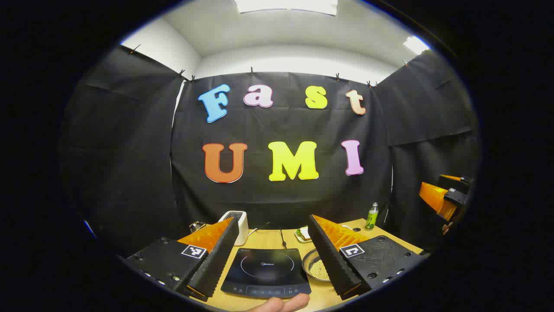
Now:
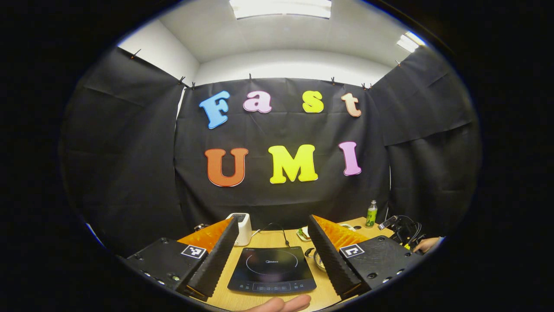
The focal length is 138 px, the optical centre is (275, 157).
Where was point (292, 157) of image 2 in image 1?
[293, 153]
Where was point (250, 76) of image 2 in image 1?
[251, 69]
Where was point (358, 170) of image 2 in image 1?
[360, 170]
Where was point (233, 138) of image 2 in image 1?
[231, 133]
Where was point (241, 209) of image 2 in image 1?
[238, 207]
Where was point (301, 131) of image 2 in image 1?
[303, 128]
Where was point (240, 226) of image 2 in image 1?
[239, 226]
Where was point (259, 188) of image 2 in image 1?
[257, 185]
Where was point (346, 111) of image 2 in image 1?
[350, 108]
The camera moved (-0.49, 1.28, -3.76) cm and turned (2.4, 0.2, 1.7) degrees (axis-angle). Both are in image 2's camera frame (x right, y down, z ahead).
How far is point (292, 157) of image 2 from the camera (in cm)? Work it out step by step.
Match in image 1: (293, 153)
Lens distortion: small
Corrected for the turn = (293, 153) rotated by (-2.4, -0.2, -1.7) degrees = (292, 158)
Parallax in y = 158 - 157 = 1 px, too small to triangulate
Depth by eye ≈ 95.7 cm
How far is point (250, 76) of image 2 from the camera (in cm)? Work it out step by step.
Match in image 1: (251, 69)
Lens distortion: too large to triangulate
Depth by eye ≈ 107.0 cm
